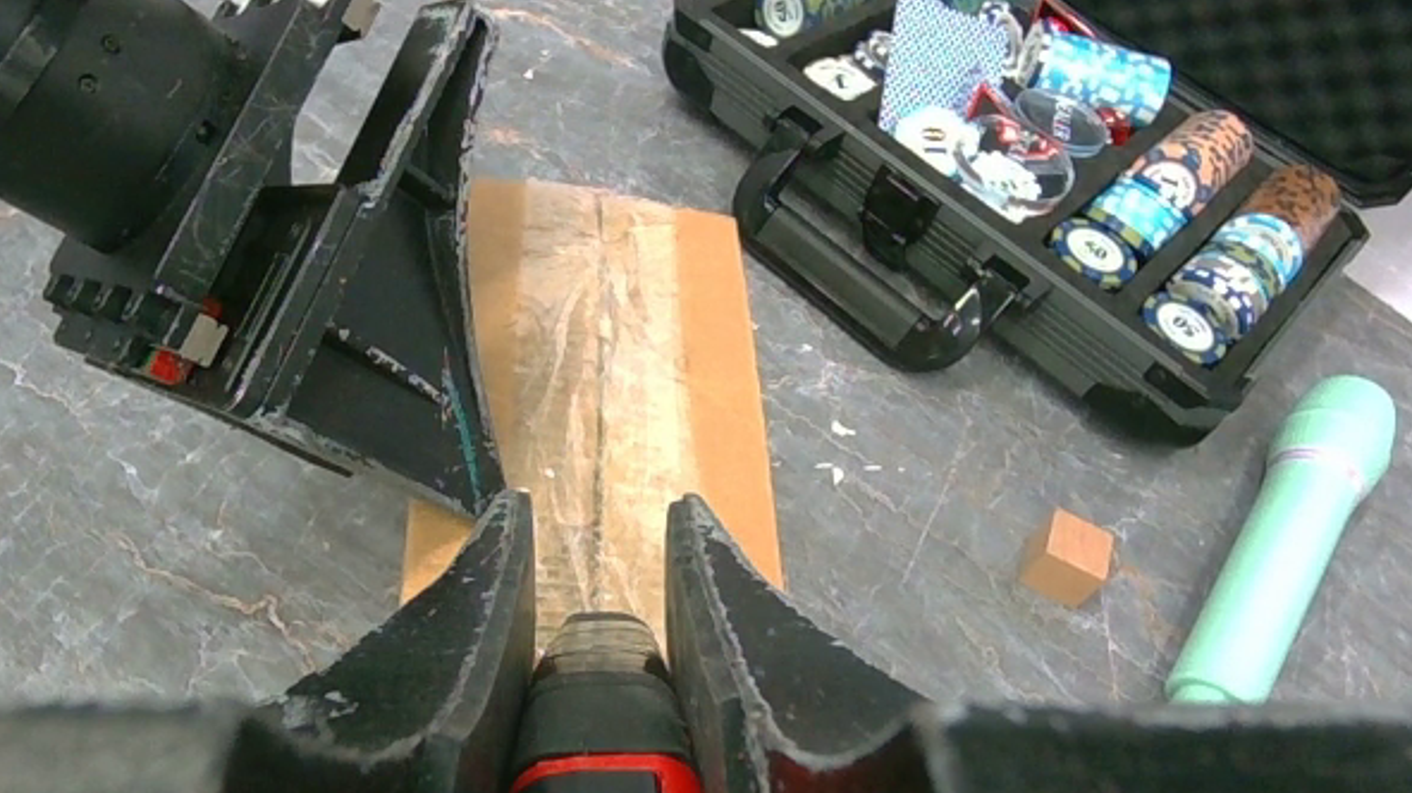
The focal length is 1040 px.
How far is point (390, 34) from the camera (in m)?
0.570
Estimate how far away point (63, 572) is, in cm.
35.5
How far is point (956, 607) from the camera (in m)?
0.410
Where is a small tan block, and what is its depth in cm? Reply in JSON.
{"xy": [1064, 567], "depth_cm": 40.5}
